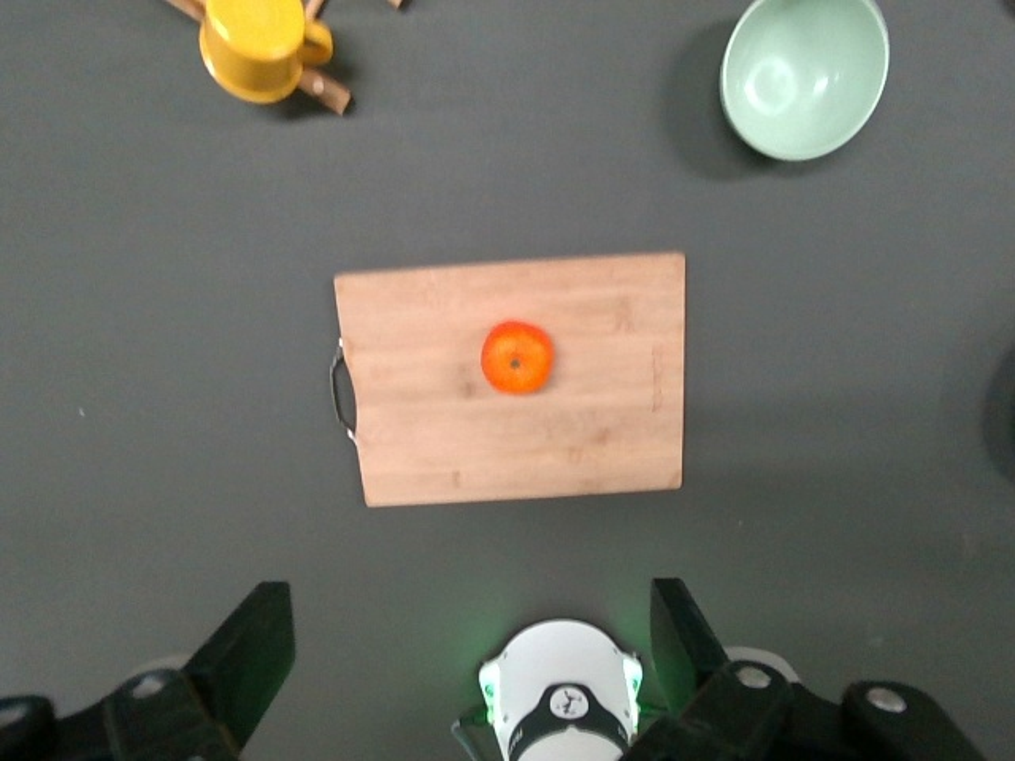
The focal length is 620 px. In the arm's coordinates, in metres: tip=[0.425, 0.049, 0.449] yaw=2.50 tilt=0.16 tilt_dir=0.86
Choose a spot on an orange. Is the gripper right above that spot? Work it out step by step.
Orange: pixel (516, 360)
Going straight down, the gripper lands at: (504, 350)
Gap right in the picture ≈ 0.011 m
Gap up in the picture ≈ -0.009 m
Picture right, in the arm's axes = (cos(yaw), sin(yaw)) = (cos(2.50), sin(2.50)) = (-0.801, 0.598)
Picture up, in the arm's axes = (-sin(yaw), cos(yaw)) = (-0.598, -0.801)
Move = gap right * picture right + gap up * picture up = 0.011 * (-0.801, 0.598) + (-0.009) * (-0.598, -0.801) = (-0.003, 0.014) m
Goal = tip + move = (0.425, 0.049) + (-0.003, 0.014) = (0.422, 0.063) m
Distance to move = sqrt((-0.003)^2 + 0.014^2) = 0.014 m
Lined up (within 0.02 m)? 0.014 < 0.02, so yes
